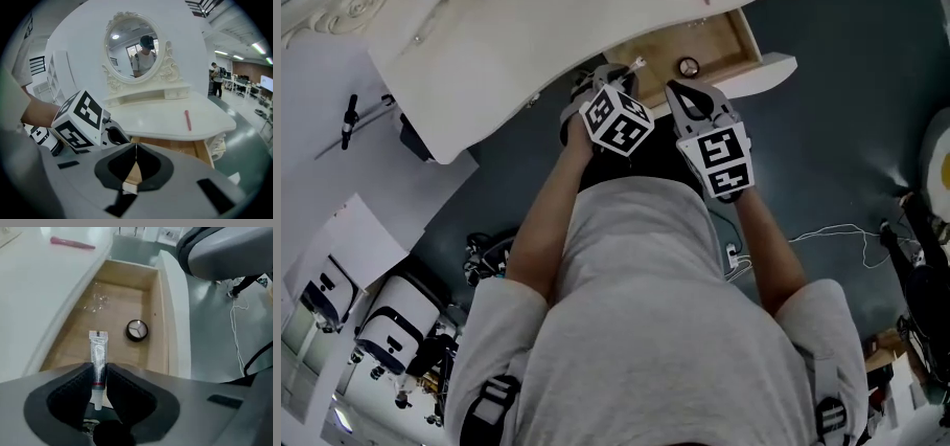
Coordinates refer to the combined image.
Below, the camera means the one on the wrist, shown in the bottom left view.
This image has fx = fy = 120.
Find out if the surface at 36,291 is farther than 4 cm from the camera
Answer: Yes
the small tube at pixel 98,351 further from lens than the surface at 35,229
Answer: No
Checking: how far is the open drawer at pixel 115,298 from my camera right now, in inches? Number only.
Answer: 12.2
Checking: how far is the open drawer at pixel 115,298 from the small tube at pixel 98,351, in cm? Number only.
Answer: 22.2
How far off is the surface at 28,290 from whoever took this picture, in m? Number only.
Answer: 0.103
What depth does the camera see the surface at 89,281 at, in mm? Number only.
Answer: 152
